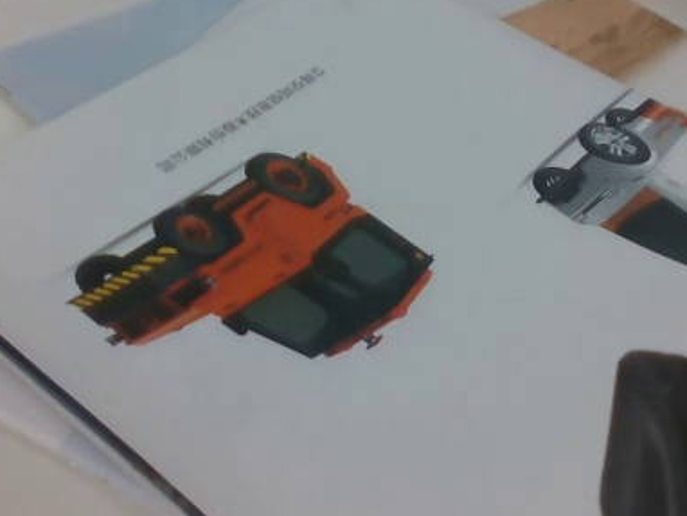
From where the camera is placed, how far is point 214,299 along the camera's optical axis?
0.284 meters

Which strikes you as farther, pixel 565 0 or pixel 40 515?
pixel 565 0

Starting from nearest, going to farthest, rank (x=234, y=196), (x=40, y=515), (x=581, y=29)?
(x=40, y=515) < (x=234, y=196) < (x=581, y=29)

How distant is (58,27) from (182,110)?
0.199ft

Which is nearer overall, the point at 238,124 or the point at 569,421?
the point at 569,421

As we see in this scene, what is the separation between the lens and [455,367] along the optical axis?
27.2 centimetres

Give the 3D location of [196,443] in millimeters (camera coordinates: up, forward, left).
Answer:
(-42, 250, 33)

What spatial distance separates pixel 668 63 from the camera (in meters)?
0.383

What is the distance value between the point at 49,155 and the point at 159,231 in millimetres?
43

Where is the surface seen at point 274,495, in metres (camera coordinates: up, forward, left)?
(-0.052, 0.241, 0.015)

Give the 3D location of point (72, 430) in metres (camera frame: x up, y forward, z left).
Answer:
(-0.040, 0.253, 0.062)

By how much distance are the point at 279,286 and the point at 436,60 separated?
119 millimetres

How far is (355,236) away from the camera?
11.86 inches

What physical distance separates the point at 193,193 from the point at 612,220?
4.74 inches

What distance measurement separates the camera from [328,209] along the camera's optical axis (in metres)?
0.309

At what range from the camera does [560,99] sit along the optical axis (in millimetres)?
356

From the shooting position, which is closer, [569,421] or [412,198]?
[569,421]

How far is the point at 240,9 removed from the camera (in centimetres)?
38.3

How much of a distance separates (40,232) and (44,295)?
2.2 cm

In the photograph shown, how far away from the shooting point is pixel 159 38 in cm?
36.6

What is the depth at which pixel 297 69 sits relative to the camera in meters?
0.358

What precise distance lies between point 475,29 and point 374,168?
0.286 ft

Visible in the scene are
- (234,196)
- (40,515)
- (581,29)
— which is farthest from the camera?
(581,29)
